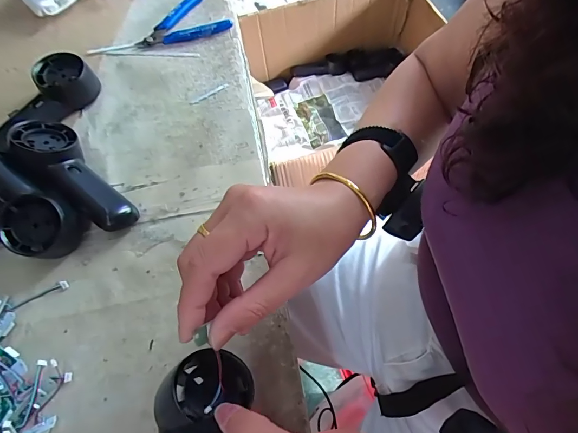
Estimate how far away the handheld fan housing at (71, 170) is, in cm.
37.0
